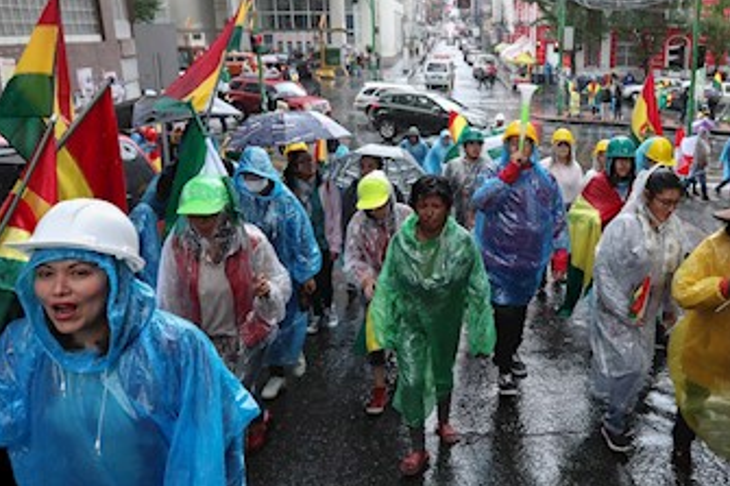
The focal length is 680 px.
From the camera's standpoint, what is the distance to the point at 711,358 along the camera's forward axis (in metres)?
3.18

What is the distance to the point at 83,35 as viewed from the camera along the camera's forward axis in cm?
1357

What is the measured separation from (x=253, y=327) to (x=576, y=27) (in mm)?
33907

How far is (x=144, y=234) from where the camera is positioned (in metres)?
4.53

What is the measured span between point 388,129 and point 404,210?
15.1 m

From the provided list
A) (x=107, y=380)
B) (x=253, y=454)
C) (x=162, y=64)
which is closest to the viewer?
(x=107, y=380)

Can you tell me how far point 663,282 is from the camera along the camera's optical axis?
366cm

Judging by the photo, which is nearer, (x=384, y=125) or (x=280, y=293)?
(x=280, y=293)

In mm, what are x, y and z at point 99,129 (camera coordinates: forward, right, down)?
(2841, -992, -440)

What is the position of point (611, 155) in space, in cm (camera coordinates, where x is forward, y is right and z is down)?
(517, 198, -70)

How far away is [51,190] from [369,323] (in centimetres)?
203

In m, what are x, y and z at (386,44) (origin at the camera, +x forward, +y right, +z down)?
(58.43, 2.12, -17.02)

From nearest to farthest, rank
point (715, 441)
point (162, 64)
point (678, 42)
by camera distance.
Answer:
point (715, 441) → point (162, 64) → point (678, 42)

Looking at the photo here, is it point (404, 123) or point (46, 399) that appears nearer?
point (46, 399)

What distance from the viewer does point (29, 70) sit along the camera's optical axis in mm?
2935

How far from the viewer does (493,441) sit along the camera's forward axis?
13.8 feet

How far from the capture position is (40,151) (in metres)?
2.44

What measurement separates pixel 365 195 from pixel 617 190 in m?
2.22

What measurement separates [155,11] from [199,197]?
145ft

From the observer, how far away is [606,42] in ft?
115

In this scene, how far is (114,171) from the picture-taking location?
9.50ft

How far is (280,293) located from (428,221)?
88 centimetres

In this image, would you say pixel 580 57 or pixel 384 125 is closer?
pixel 384 125
